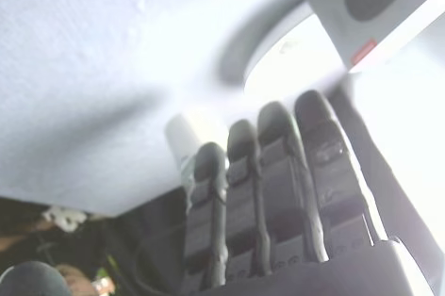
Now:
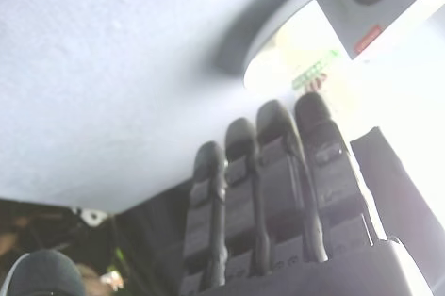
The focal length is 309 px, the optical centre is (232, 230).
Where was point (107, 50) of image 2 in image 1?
[120, 56]
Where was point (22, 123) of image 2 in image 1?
[34, 123]
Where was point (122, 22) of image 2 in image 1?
[136, 30]
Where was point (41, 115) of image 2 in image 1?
[53, 116]
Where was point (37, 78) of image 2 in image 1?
[53, 81]
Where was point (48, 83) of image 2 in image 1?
[63, 86]
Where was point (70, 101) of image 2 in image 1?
[81, 103]
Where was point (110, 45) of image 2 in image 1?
[124, 52]
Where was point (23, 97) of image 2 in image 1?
[38, 98]
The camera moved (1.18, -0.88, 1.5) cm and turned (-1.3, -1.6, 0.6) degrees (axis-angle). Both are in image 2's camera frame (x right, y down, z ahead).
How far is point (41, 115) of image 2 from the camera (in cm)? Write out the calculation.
Match in image 1: (53, 116)
Lens distortion: small
Without the rotation = (53, 116) rotated by (1.3, 1.6, -0.6) degrees = (62, 112)
Parallax in x = 62 - 41 = 21 px
Pixels from centre = 62 - 232 = -170 px
Depth = (focal length · move right - pixels from centre · move ahead) / parallax = (309 · 1.18 - (-170) · 1.5) / 21 = (364.62 - (-255)) / 21 = 619.62 / 21 = 29.5 cm
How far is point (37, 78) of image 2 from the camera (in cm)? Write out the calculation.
Match in image 1: (53, 81)
Lens distortion: small
Without the rotation = (53, 81) rotated by (1.3, 1.6, -0.6) degrees = (61, 77)
Parallax in x = 61 - 37 = 24 px
Pixels from centre = 61 - 232 = -171 px
Depth = (focal length · move right - pixels from centre · move ahead) / parallax = (309 · 1.18 - (-171) · 1.5) / 24 = (364.62 - (-256.5)) / 24 = 621.12 / 24 = 25.9 cm
